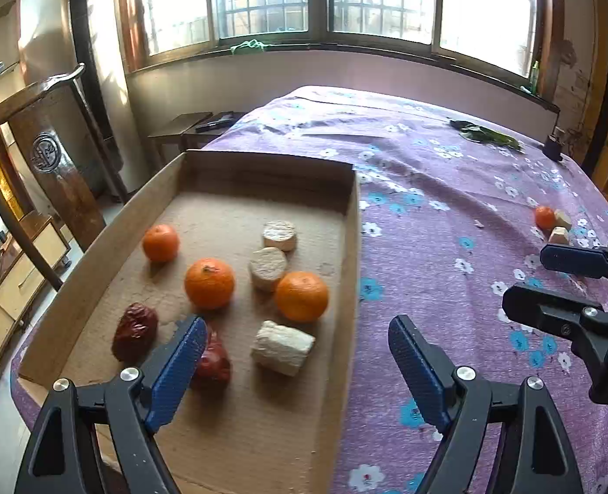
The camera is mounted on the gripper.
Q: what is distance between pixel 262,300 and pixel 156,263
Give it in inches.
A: 4.1
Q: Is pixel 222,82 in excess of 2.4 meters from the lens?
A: nope
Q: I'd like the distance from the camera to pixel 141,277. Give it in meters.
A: 0.197
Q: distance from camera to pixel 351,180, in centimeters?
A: 27.8
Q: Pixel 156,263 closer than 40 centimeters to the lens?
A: yep
